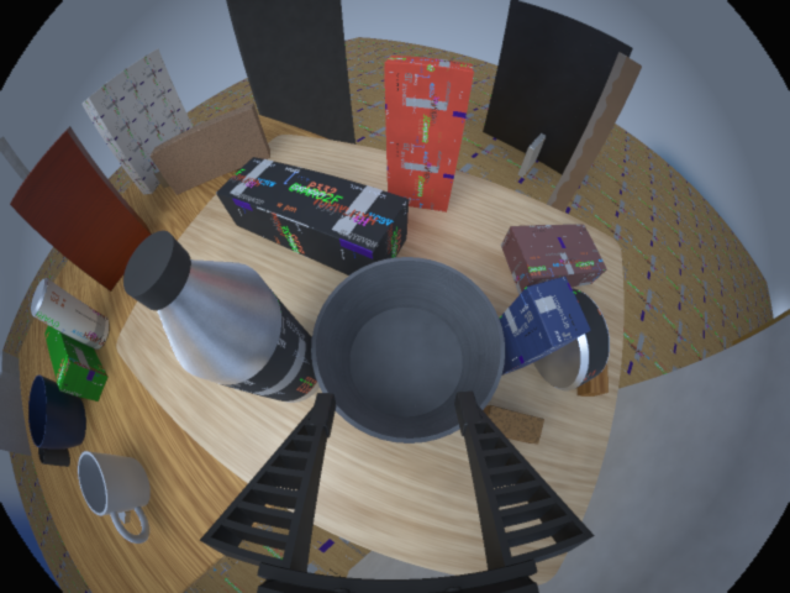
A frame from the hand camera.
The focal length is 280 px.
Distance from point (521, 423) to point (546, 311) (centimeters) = 10.9 centimeters
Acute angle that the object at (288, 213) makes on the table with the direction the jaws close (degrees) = 27 deg
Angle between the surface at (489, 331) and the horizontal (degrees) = 77 deg
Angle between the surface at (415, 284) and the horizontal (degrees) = 75 deg
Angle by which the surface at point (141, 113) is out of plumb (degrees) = 0 deg
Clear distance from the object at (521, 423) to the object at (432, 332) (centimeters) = 2.3 centimeters
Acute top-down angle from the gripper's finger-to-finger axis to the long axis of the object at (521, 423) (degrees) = 21 deg
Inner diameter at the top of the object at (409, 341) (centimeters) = 13.1 centimeters
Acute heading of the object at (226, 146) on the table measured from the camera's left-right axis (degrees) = 16 deg
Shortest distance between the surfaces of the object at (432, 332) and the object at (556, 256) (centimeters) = 7.2 centimeters
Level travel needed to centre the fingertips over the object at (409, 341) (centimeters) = 4.4 centimeters
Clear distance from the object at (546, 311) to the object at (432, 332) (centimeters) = 0.4 centimeters
